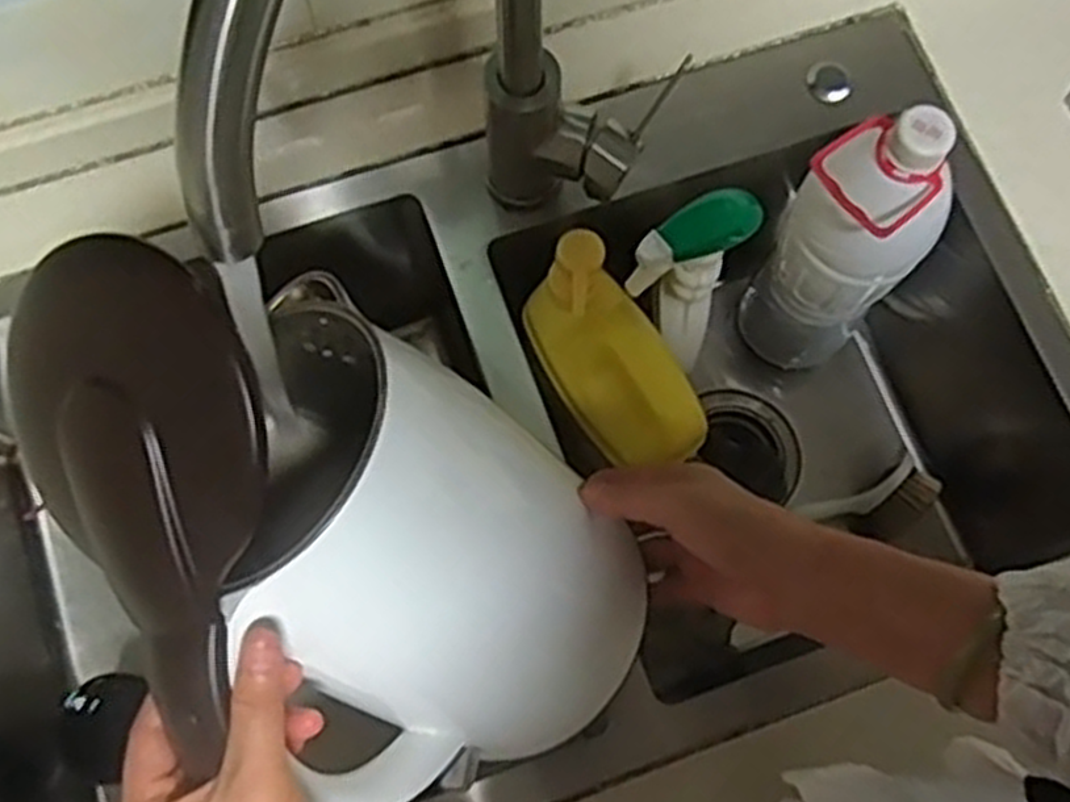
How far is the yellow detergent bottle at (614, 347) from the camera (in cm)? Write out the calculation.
Edges: (557, 241), (693, 458)
Real size ~ 15.7 cm
Size in the image = sqrt((693 - 557)**2 + (458 - 241)**2) = 256 px
Focal length ~ 1010 px
Distance = focal length * real size / size in the image = 1010 * 15.7 / 256 = 61.9 cm
